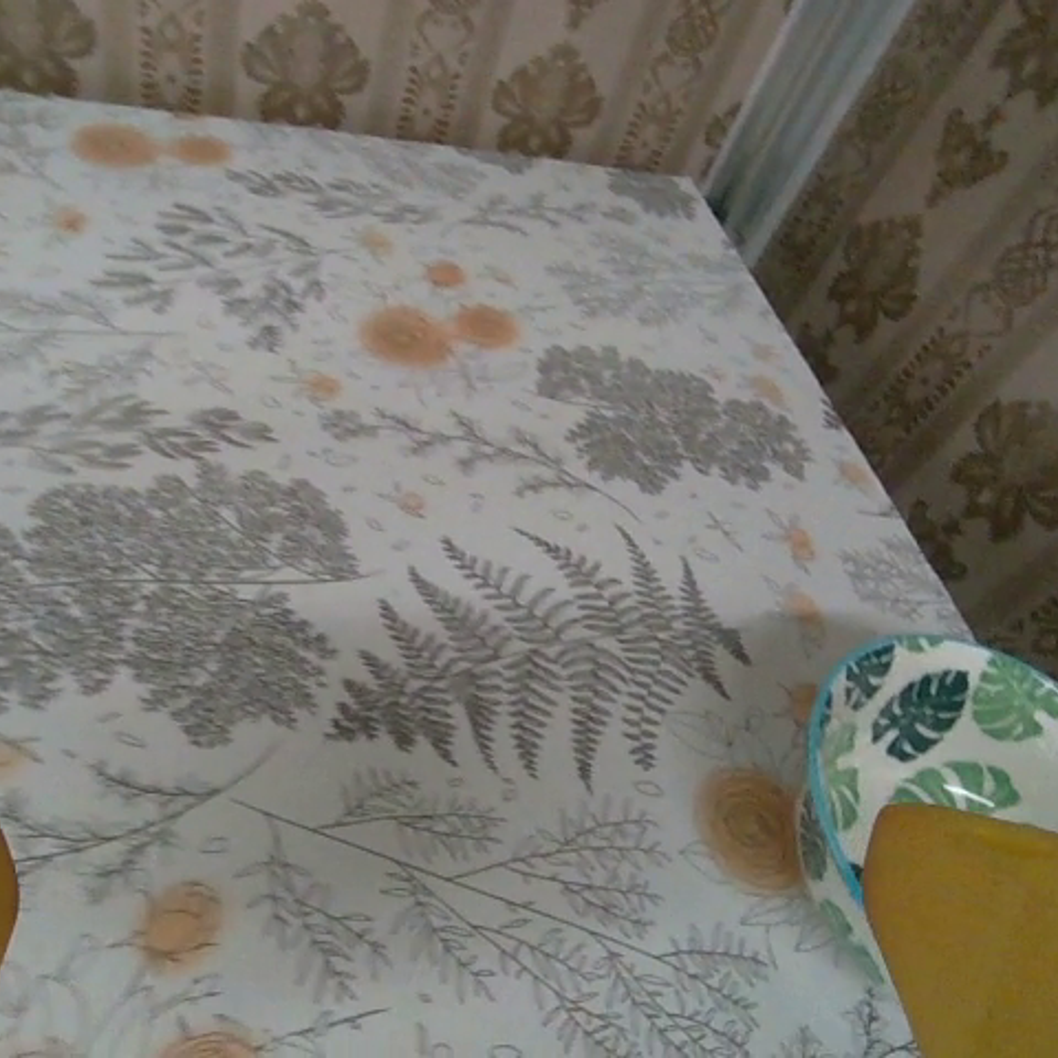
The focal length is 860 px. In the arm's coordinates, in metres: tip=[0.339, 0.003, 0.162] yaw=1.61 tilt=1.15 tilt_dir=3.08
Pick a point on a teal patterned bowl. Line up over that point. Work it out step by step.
Teal patterned bowl: at (964, 761)
Where the gripper would land: below the image
Offset right in the image ~ 0.201 m
Offset up in the image ~ 0.084 m
Image right, in the arm's axes = (cos(yaw), sin(yaw)) = (cos(1.61), sin(1.61)) = (-0.039, 0.999)
Image up, in the arm's axes = (-sin(yaw), cos(yaw)) = (-0.999, -0.039)
Move = offset right * image right + offset up * image up = 0.201 * (-0.039, 0.999) + 0.084 * (-0.999, -0.039) = (-0.092, 0.198) m
Target = tip + move = (0.339, 0.003) + (-0.092, 0.198) = (0.247, 0.201) m
Distance to move = sqrt((-0.092)**2 + 0.198**2) = 0.218 m
Lined up already (within 0.02 m)? 0.218 >= 0.02, so no
